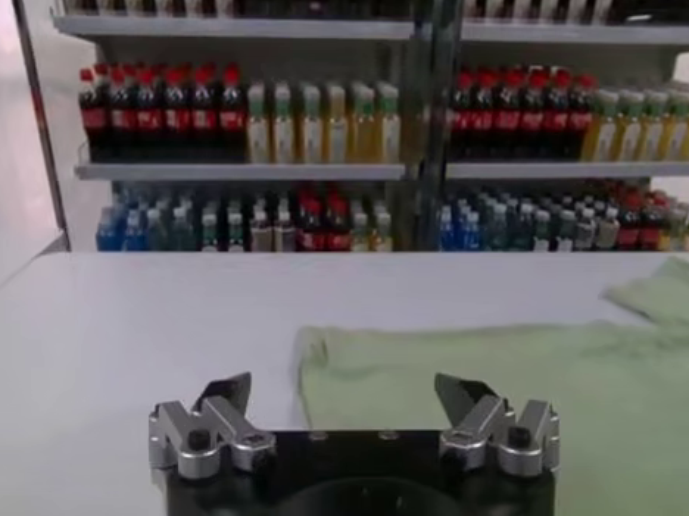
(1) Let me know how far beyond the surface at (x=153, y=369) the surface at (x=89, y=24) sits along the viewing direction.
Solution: approximately 0.77 m
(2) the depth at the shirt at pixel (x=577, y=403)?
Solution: approximately 0.36 m
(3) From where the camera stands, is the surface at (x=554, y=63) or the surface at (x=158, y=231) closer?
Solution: the surface at (x=158, y=231)
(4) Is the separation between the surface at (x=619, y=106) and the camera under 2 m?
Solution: yes
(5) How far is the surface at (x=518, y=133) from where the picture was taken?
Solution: approximately 1.40 m
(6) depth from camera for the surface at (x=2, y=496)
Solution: approximately 0.25 m
